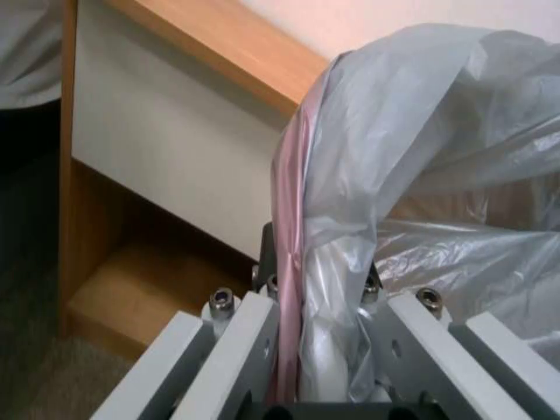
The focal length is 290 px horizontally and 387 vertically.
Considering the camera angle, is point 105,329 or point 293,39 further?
point 293,39

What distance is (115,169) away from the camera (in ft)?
1.17

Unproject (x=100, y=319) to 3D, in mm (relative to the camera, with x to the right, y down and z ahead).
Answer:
(-298, 136, 467)

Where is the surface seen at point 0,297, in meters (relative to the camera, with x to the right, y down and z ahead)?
(-0.472, 0.110, 0.476)

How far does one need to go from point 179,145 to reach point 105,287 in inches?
12.11

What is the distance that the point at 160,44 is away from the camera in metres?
0.28

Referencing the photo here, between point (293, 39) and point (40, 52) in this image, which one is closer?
point (40, 52)

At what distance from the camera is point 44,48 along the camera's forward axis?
13.68 inches

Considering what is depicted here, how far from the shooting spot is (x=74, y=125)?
1.108 ft

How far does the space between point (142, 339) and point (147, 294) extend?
0.07 metres

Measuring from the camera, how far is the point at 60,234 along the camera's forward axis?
15.73 inches

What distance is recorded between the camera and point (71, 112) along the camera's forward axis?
329 millimetres

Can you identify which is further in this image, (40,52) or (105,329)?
(105,329)

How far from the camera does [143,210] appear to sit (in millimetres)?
612

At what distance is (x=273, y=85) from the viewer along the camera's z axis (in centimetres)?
27.5

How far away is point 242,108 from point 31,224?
1.575ft

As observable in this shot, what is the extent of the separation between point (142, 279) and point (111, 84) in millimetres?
319

